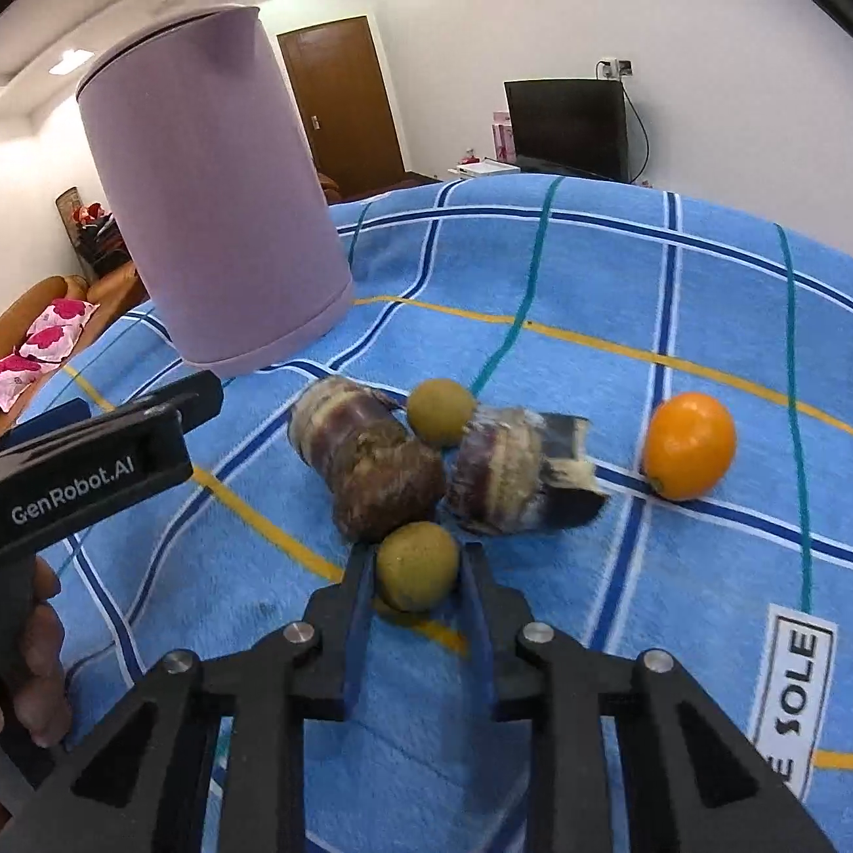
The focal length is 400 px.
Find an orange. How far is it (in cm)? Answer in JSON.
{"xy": [689, 445], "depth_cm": 11.0}
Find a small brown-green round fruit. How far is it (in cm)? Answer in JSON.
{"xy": [417, 563], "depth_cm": 10.6}
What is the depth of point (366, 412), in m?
0.136
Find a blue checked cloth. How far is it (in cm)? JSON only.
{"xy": [703, 295], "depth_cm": 16.2}
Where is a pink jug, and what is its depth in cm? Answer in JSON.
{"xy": [211, 196], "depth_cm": 15.7}
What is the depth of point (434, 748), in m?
0.089
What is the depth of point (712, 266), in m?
0.158
